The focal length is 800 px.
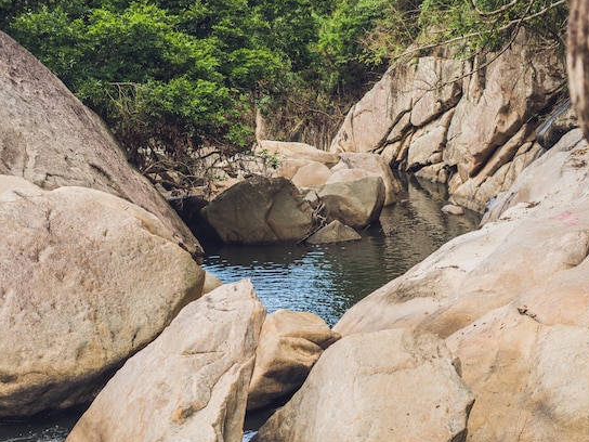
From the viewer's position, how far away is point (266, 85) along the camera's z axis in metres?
22.9

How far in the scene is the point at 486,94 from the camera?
1108 inches

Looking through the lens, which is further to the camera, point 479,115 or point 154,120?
point 479,115

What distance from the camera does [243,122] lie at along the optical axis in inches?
817

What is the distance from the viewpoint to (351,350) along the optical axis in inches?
289

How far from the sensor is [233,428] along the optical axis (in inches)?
279

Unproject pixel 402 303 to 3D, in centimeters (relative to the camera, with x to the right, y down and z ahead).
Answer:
(146, 112, 1086)

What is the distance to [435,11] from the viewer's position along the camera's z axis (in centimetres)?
1661

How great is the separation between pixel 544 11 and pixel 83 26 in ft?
38.0

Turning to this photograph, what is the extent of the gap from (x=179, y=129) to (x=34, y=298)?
11057 mm

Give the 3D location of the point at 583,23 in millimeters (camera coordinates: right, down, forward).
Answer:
(877, -601, 2447)

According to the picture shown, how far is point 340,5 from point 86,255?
37.8m

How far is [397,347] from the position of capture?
288 inches

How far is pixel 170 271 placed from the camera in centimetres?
972

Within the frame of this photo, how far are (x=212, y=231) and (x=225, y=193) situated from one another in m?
1.08

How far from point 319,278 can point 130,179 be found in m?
4.42

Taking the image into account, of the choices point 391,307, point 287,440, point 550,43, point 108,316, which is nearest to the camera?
point 287,440

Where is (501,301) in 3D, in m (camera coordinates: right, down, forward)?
(2.39, 0.93, 9.29)

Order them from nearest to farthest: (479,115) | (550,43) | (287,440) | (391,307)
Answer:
(287,440), (391,307), (550,43), (479,115)

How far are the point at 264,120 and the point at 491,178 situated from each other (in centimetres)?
1887

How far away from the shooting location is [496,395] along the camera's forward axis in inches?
290

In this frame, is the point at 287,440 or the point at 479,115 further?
the point at 479,115

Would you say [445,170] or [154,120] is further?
[445,170]
